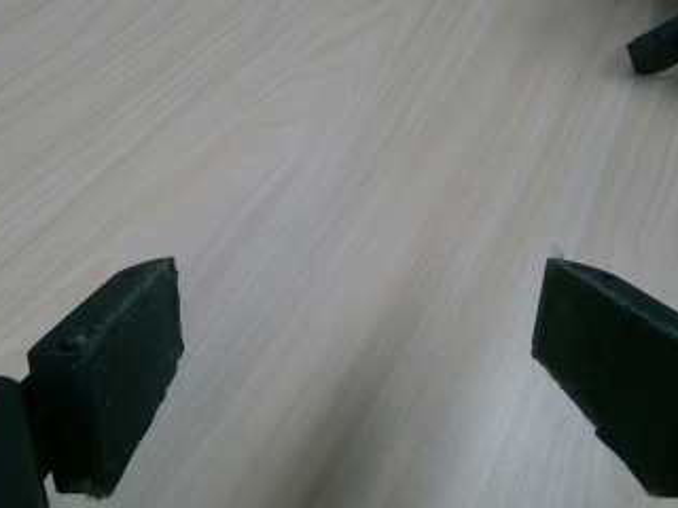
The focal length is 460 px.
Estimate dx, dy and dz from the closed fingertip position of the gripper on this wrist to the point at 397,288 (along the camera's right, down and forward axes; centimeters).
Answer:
(1.7, 0.6, 6.0)

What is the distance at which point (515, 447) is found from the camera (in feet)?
0.49

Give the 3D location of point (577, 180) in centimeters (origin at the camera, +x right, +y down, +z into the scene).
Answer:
(10.5, -3.2, 20.8)

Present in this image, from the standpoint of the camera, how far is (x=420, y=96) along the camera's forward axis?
228 millimetres

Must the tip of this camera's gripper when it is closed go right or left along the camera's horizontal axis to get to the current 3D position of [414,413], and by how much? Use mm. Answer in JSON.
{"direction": "right", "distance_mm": 20}

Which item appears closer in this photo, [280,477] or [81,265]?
[280,477]

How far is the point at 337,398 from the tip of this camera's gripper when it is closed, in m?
0.06

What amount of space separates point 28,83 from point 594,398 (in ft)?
0.84

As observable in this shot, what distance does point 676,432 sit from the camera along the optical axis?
0.07 metres

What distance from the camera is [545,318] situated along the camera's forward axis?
9.3 centimetres

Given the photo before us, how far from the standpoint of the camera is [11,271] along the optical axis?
16.3cm

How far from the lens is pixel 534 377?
0.16 meters

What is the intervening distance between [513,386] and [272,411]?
8.2 cm

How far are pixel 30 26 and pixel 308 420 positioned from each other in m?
0.25

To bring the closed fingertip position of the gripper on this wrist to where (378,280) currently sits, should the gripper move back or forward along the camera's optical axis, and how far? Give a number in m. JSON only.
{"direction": "forward", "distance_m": 0.061}

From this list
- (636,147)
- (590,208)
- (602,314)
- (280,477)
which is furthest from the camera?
(636,147)

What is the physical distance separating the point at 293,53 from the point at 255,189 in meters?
0.09

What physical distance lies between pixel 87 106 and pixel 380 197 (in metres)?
0.14

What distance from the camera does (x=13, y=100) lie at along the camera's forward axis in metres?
0.21

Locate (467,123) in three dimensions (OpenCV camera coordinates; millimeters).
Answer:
(61, -62, 221)

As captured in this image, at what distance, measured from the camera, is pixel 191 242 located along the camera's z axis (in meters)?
0.18

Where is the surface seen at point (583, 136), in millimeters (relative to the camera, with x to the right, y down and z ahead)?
(116, -56, 223)

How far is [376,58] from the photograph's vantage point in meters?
0.24

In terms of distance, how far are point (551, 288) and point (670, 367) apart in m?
0.03

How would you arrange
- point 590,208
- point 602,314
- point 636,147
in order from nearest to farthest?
1. point 602,314
2. point 590,208
3. point 636,147

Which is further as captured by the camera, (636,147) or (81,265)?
(636,147)
